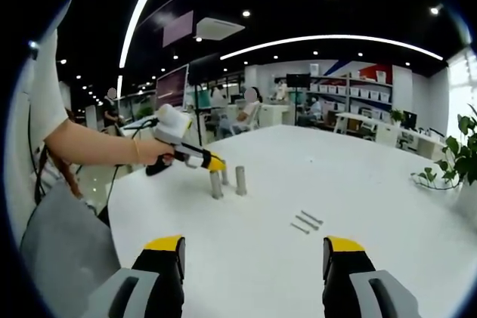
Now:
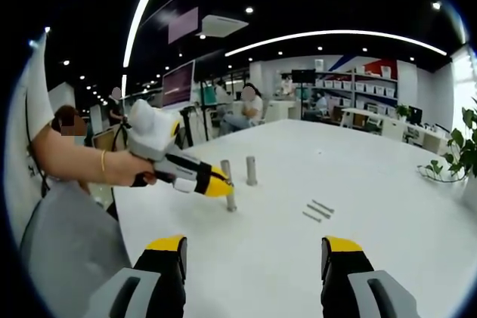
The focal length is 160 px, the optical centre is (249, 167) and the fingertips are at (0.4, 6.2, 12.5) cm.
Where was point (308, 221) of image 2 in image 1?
[296, 233]
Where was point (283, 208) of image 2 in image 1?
[272, 219]
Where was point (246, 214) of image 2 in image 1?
[236, 223]
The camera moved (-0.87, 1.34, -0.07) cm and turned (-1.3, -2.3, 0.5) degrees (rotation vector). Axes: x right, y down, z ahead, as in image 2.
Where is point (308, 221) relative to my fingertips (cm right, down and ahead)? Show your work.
Same point in image 1: (296, 233)
Lens distortion: small
Without the rotation = (296, 233) rotated by (1.3, 2.3, -0.5) degrees = (303, 229)
Disparity in y = 229 - 221 = 8 px, too small to triangulate
Depth by eye ~ 25.0 cm
Right of the camera ~ 10.2 cm
Down from the camera ~ 9.2 cm
Offset = (right, down, depth) - fingertips = (10.2, 9.2, 25.0) - (0.4, 6.2, 12.5) = (9.8, 3.0, 12.5) cm
Between the fingers? no
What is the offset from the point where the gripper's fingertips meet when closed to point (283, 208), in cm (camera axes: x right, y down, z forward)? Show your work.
Same point in image 1: (272, 219)
Lens distortion: small
Without the rotation = (272, 219) rotated by (1.3, 2.3, -0.5) degrees = (279, 215)
Disparity in y = 215 - 208 = 7 px, too small to triangulate
Depth by eye ~ 28.7 cm
Right of the camera ~ 6.5 cm
Down from the camera ~ 7.6 cm
Offset = (right, down, depth) - fingertips = (6.5, 7.6, 28.7) - (0.4, 6.2, 12.5) = (6.1, 1.4, 16.2) cm
Between the fingers? no
